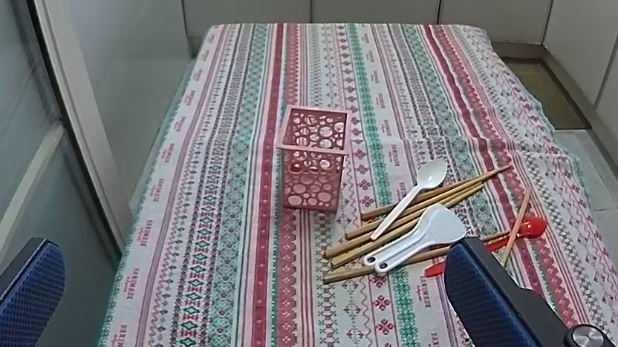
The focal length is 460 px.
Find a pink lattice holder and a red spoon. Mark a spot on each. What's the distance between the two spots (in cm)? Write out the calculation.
Pink lattice holder: at (301, 178), depth: about 51.6 cm
Red spoon: at (532, 227), depth: about 48.4 cm
Difference in the image plane: about 30.2 cm
Depth difference = 51.6 - 48.4 = 3.2 cm
Straight-line distance = sqrt(difference in the image plane^2 + depth difference^2) = sqrt(30.2^2 + 3.2^2) = 30.4 cm
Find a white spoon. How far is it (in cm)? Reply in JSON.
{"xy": [434, 171], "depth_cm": 56.5}
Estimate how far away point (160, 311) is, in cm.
43.3
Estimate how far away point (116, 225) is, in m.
0.633
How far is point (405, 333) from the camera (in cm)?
40.3
